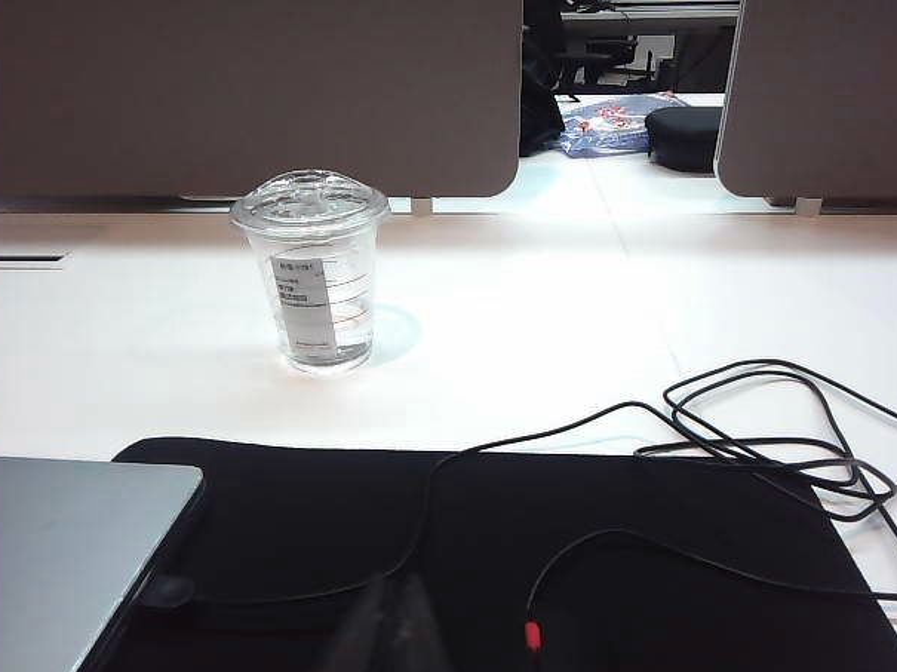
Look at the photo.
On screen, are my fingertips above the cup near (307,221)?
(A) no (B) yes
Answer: A
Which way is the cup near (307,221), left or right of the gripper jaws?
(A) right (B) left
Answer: B
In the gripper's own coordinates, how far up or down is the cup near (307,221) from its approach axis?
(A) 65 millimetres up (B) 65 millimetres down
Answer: B
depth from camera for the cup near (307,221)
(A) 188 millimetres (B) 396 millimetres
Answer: B
